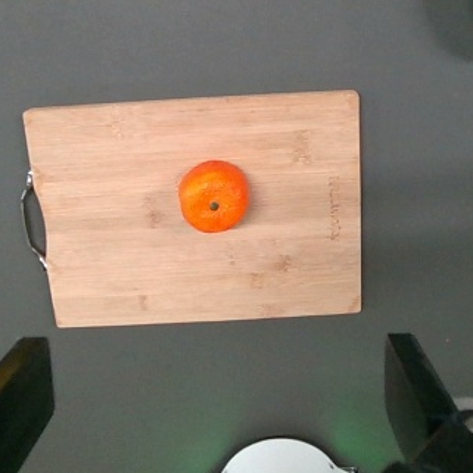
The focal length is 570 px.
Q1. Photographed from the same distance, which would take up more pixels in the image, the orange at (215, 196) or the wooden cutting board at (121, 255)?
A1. the wooden cutting board

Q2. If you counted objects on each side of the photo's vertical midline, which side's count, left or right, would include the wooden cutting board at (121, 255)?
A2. left

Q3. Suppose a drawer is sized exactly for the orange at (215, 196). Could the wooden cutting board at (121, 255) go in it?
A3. no

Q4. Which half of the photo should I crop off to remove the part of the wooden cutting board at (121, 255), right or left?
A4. left

